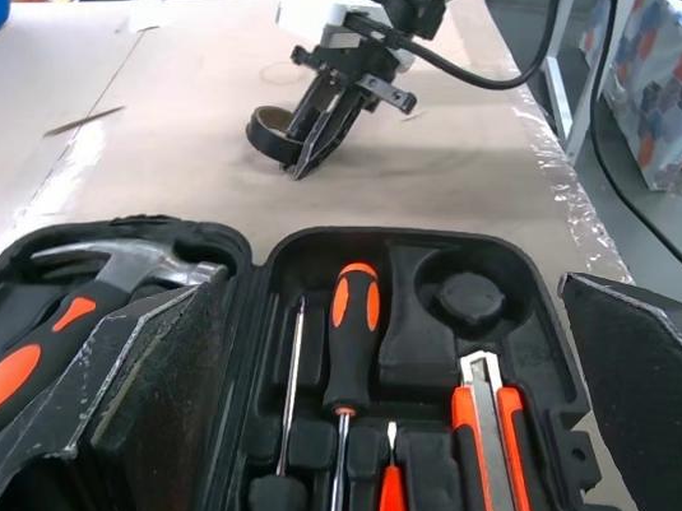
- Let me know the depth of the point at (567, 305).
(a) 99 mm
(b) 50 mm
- a
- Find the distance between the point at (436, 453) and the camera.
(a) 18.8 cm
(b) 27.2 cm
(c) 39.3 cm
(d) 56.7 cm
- a
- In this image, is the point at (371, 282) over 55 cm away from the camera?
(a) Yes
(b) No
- b
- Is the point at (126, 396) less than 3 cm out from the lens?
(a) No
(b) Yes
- a
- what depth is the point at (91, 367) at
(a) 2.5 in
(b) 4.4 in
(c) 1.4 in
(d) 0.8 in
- a
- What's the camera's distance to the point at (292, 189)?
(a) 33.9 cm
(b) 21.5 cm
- a
